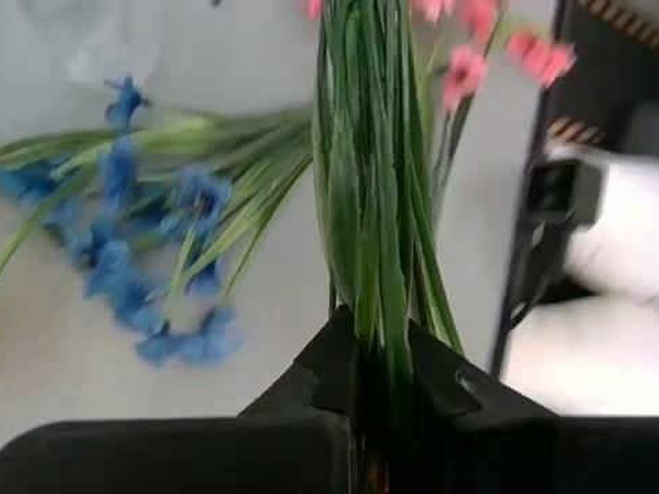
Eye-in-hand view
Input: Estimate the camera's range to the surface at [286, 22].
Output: 27.1 cm
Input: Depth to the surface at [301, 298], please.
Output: 28.0 cm
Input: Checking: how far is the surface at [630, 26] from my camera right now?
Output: 158.5 cm
